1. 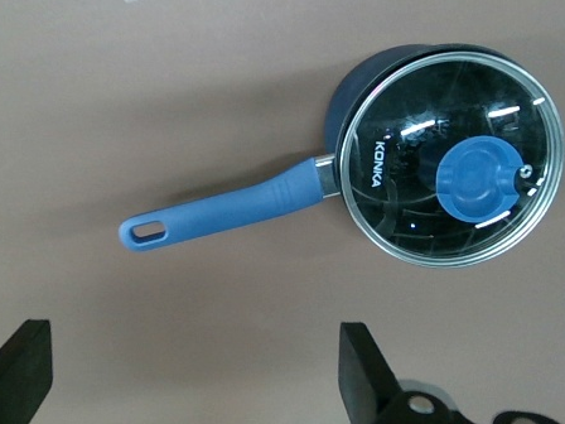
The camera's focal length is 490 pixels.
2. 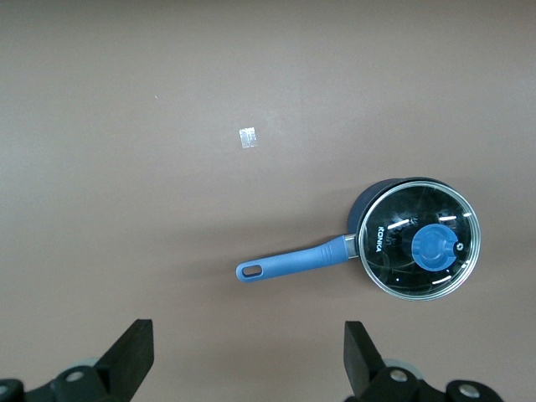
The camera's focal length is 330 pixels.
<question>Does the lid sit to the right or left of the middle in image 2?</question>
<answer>Right.</answer>
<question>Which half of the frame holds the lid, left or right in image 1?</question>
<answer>Right.</answer>
